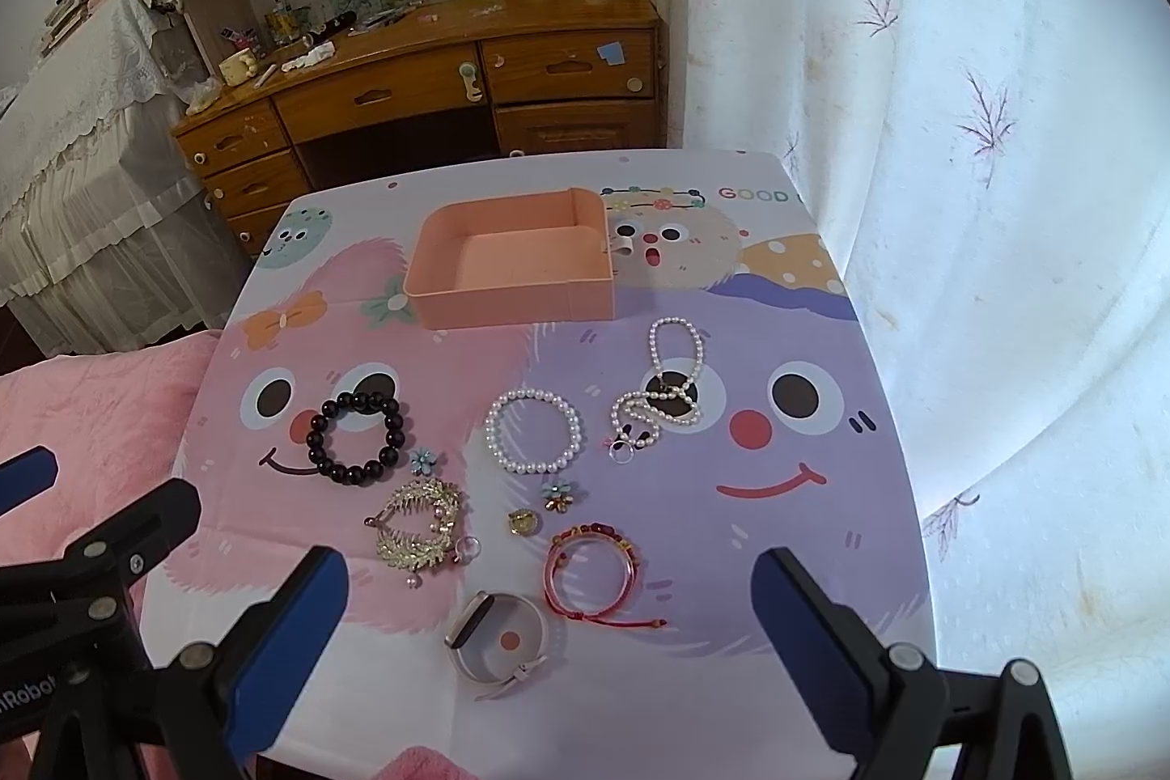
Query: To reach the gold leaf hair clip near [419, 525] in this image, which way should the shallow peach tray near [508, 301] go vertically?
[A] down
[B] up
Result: A
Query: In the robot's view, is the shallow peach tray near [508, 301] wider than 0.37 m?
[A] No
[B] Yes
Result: A
